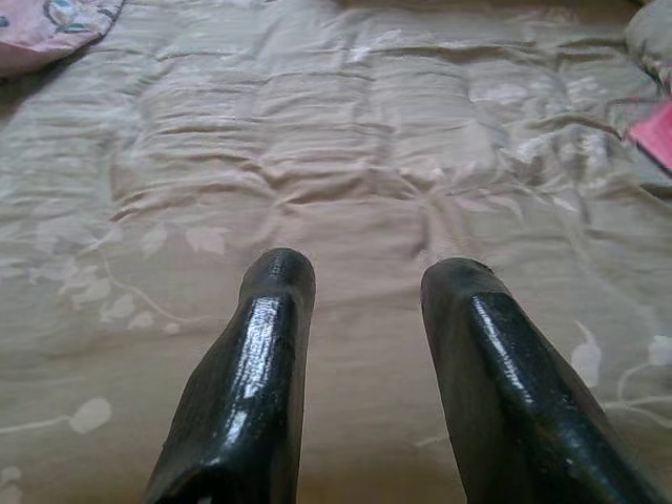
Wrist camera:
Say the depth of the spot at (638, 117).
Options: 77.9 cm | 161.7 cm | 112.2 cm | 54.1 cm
54.1 cm
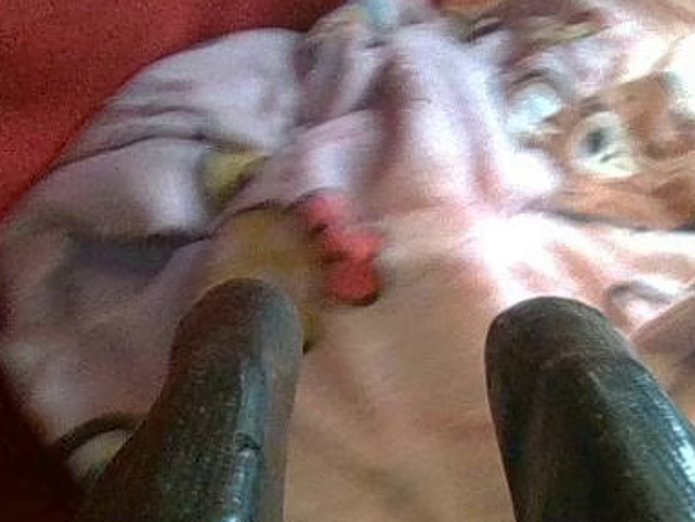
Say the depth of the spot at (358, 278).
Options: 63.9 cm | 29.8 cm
29.8 cm
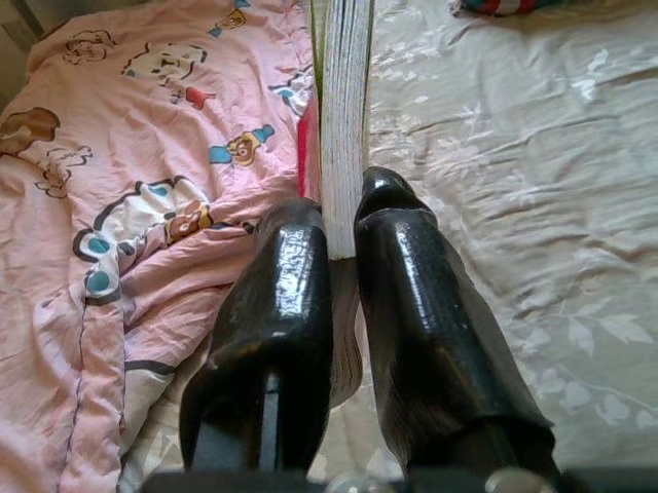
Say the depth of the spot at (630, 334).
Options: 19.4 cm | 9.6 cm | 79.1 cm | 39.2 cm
39.2 cm
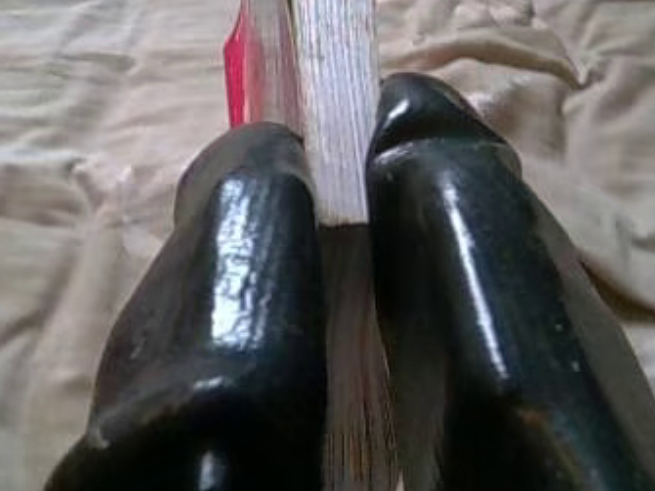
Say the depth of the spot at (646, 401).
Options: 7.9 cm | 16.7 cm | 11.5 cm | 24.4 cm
7.9 cm
